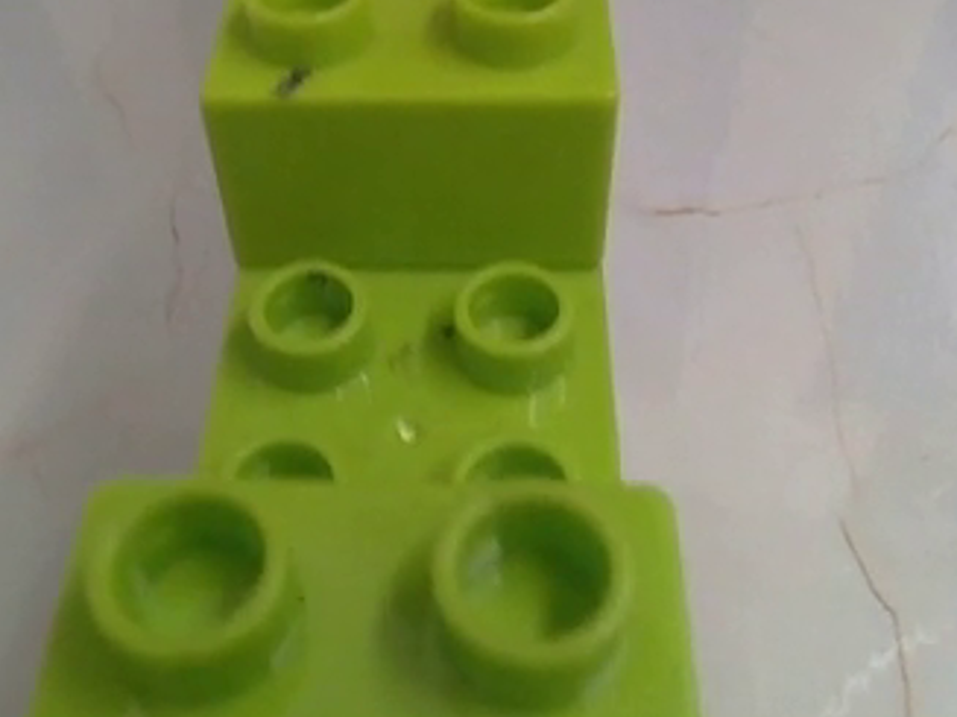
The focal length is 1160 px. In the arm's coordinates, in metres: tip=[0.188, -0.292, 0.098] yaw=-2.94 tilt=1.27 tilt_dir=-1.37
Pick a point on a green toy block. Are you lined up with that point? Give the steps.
Green toy block: pixel (414, 80)
Spot straight below the gripper: (477, 625)
Error right in the image ~ -0.003 m
Error up in the image ~ 0.034 m
Image right, in the arm's axes = (cos(yaw), sin(yaw)) = (cos(-2.94), sin(-2.94)) = (-0.980, -0.200)
Image up, in the arm's axes = (-sin(yaw), cos(yaw)) = (0.200, -0.980)
Move = error right * image right + error up * image up = -0.003 * (-0.980, -0.200) + 0.034 * (0.200, -0.980) = (0.010, -0.033) m
Target = tip + move = (0.188, -0.292) + (0.010, -0.033) = (0.198, -0.325) m
Distance to move = sqrt(0.010**2 + (-0.033)**2) = 0.034 m
Lined up (within 0.02 m)? 0.034 >= 0.02, so no
